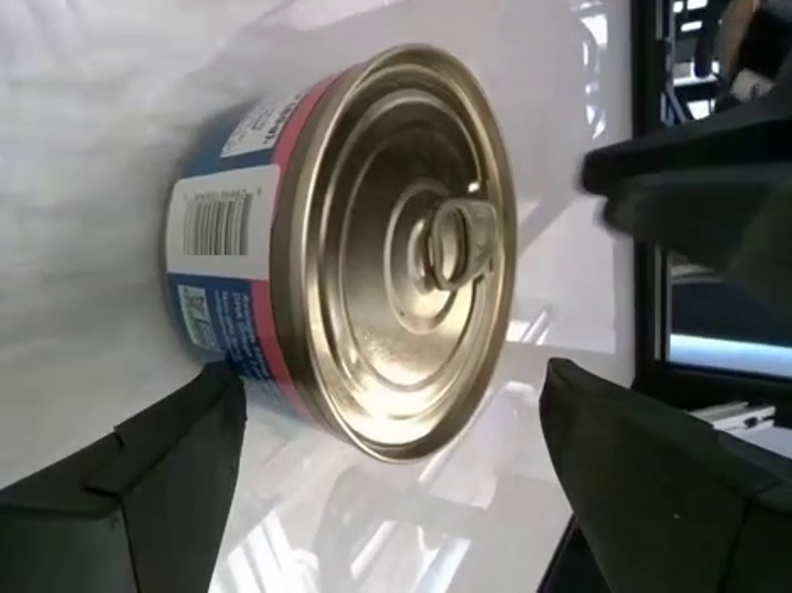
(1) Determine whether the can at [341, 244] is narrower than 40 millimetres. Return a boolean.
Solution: False
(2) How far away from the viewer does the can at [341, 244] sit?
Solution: 93 millimetres.
